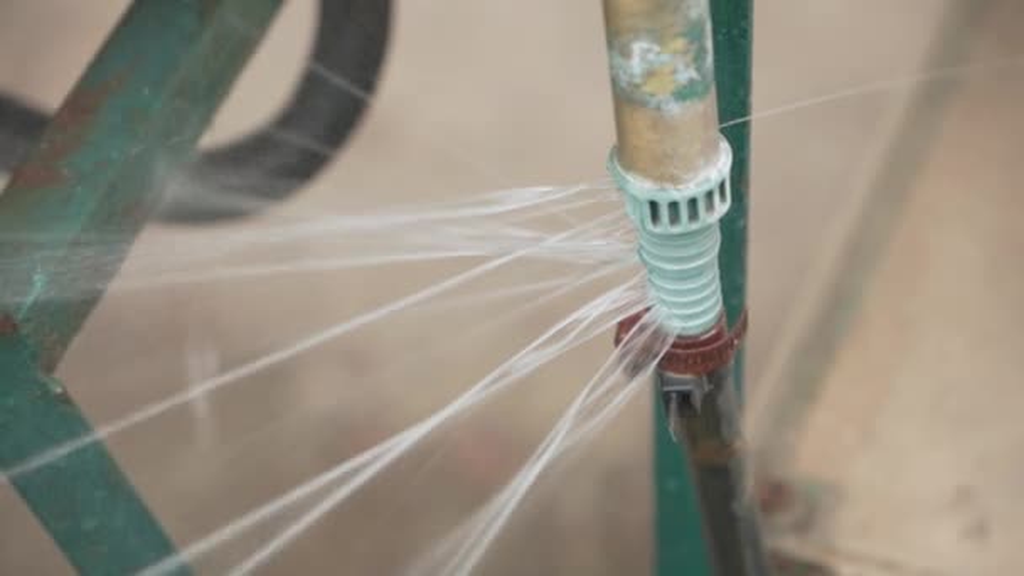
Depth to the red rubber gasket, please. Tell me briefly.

577mm.

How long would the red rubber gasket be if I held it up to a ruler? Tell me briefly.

I'd guess 38mm.

